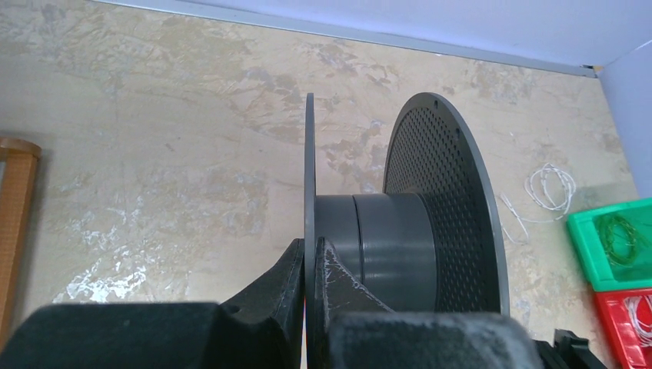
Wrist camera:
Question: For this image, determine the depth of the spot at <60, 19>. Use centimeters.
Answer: The camera is 38.3 centimeters from the spot at <60, 19>.

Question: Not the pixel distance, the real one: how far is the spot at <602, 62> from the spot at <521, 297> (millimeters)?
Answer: About 575 millimeters, straight-line.

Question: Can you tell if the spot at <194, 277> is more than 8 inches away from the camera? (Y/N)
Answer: Y.

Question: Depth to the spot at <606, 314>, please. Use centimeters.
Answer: The spot at <606, 314> sits about 49.6 centimeters away.

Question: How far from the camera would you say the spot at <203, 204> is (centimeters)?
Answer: 37.8 centimeters.

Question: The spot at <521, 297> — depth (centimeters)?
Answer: About 48.3 centimeters from the camera.

